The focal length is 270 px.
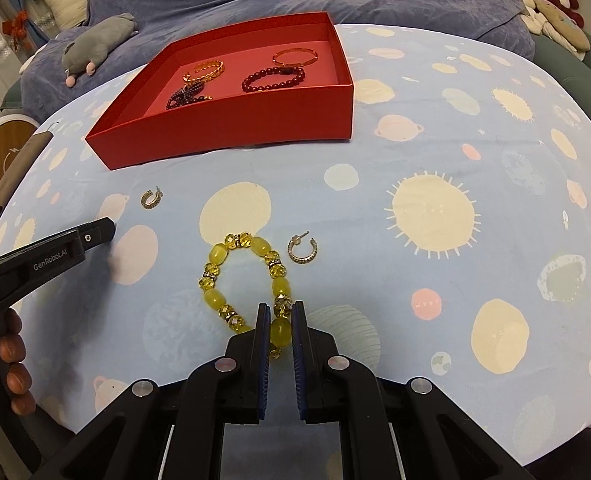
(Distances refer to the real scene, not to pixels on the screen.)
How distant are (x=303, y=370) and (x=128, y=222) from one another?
0.618 ft

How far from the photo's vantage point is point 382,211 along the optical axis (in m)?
0.167

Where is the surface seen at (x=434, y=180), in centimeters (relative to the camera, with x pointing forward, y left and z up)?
(17.3, -10.1, 4.3)

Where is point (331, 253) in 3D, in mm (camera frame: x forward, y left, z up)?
(158, -22, -8)

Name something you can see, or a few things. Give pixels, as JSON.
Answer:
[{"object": "yellow bracelet", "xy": [214, 297]}]

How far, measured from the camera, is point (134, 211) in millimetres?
194

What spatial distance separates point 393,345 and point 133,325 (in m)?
0.159

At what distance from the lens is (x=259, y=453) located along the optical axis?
0.348 ft

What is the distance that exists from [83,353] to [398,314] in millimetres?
216

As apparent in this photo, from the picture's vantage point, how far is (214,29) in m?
0.287

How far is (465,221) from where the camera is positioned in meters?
0.155

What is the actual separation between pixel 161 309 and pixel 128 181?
0.453ft

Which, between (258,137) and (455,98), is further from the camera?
(455,98)

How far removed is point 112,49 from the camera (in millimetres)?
736

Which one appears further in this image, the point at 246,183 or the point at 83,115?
the point at 83,115

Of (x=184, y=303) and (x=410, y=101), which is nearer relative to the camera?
(x=184, y=303)

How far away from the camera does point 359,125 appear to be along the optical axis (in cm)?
20.7

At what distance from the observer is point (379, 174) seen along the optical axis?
0.181 m
